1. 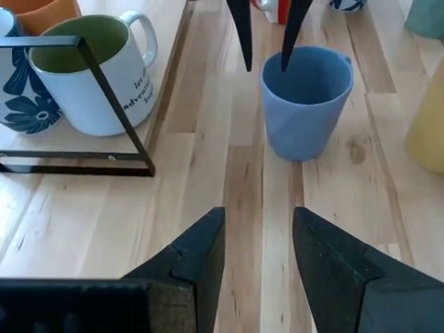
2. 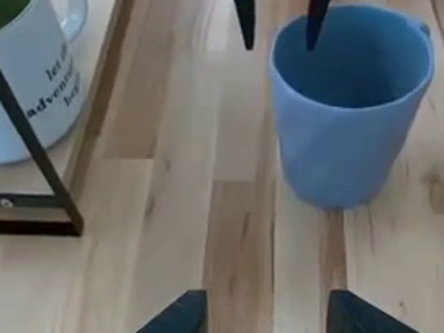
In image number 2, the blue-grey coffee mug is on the right.
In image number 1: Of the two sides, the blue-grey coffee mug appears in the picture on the right.
